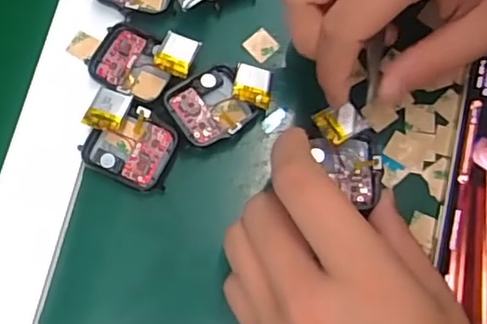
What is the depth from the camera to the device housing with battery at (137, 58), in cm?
30.1
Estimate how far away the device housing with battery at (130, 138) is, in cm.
29.0
